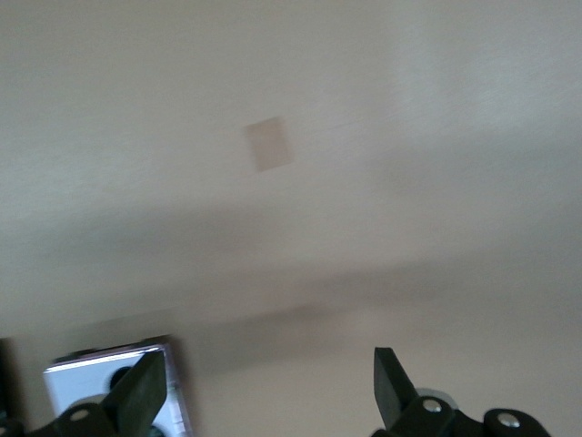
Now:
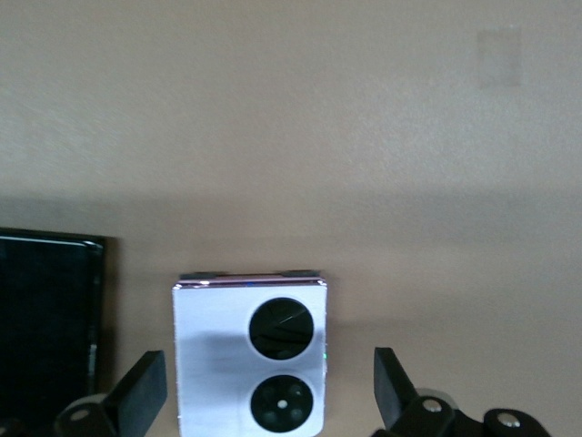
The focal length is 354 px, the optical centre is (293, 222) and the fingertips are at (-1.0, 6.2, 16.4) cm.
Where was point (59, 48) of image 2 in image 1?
out of view
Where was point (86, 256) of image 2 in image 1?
out of view
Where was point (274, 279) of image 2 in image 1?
[121, 352]
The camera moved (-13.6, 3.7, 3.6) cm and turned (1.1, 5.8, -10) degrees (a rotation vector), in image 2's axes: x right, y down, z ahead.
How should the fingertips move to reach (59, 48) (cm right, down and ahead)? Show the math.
Match in image 1: out of view, so can't triangulate
Depth by eye ≈ 15.9 cm
Right of the camera ≈ -10.7 cm
Down from the camera ≈ -7.9 cm
Offset = (right, down, depth) − fingertips = (-10.7, -7.9, 15.9) − (-1.0, 6.2, 16.4) = (-9.7, -14.1, -0.5) cm
Between the fingers? no
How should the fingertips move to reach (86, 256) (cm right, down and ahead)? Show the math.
Match in image 1: out of view, so can't triangulate
Depth by eye ≈ 16.3 cm
Right of the camera = (x − centre x) × depth ÷ focal length = (86 − 293) × 16.3 ÷ 354 = -9.5 cm
Down from the camera = (y − centre y) × depth ÷ focal length = (256 − 222) × 16.3 ÷ 354 = 1.6 cm
Offset = (right, down, depth) − fingertips = (-9.5, 1.6, 16.3) − (-1.0, 6.2, 16.4) = (-8.5, -4.6, -0.1) cm
Between the fingers? no
